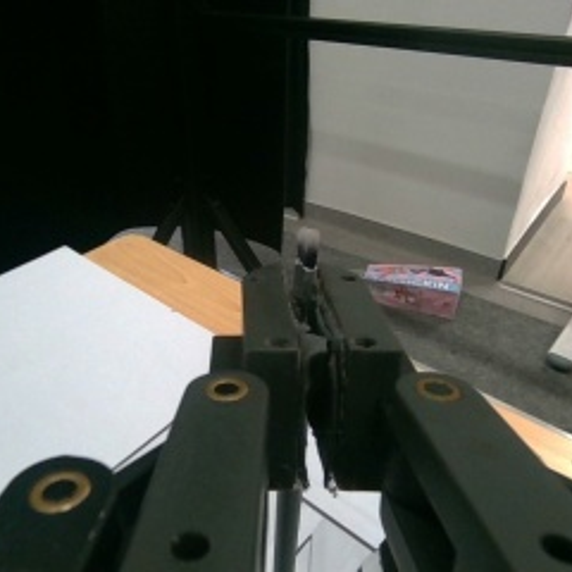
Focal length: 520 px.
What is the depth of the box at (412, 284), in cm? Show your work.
Physical span ≈ 12.8 cm
Edge pixels: (411, 308), (414, 265)
Span in the image = √((414 - 411)² + (308 - 265)²) = 43 px
Depth = focal length · physical span / span in the image = 520 · 12.8 / 43 = 154.8 cm
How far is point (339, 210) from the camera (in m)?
1.918
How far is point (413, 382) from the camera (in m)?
0.074
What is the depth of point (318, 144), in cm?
185.1
